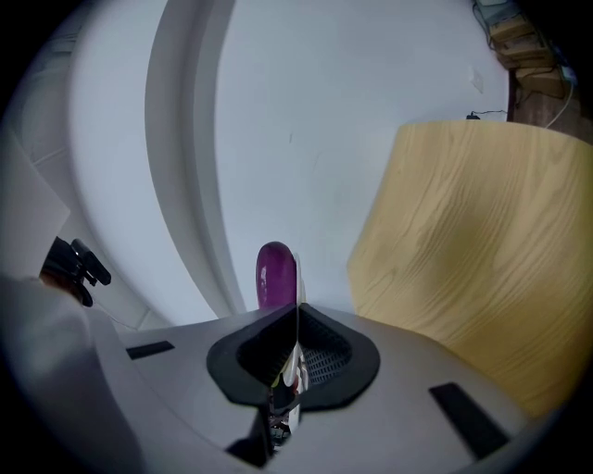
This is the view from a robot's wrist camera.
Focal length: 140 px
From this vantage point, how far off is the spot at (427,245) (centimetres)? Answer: around 21.4 centimetres
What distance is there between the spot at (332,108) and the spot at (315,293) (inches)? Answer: around 35.1 inches
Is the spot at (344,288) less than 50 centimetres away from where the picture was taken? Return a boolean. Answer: false
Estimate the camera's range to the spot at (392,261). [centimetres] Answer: around 32.3 centimetres
